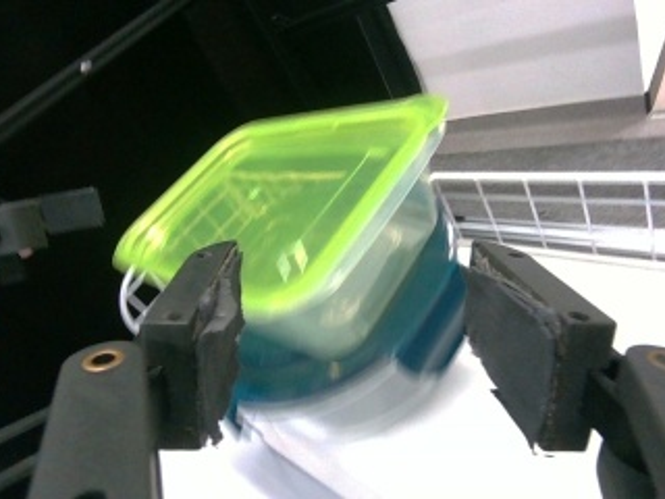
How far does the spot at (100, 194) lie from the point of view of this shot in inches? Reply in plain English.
The spot at (100, 194) is at a depth of 45 inches.

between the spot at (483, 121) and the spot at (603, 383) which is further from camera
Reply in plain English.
Given the spot at (483, 121) and the spot at (603, 383), the farther one from the lens is the spot at (483, 121).

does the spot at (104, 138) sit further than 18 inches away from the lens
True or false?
True.

